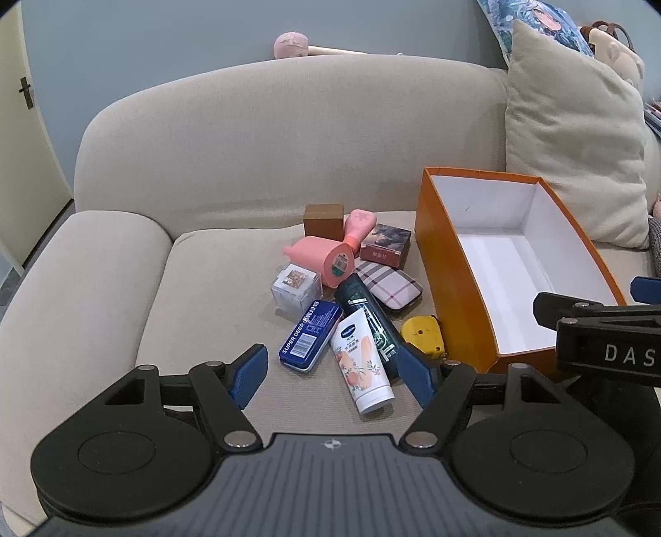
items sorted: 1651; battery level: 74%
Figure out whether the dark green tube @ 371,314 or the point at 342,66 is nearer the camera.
The dark green tube @ 371,314
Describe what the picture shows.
A black gripper with blue tips faces a beige sofa holding a pile of small items, including tubes, small boxes and a pink object, next to an open box and a cushion.
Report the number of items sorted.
The number of items sorted is 1651.
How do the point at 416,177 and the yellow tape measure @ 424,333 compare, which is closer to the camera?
The yellow tape measure @ 424,333
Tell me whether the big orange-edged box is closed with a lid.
No, the big orange-edged box is open.
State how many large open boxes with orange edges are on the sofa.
One box
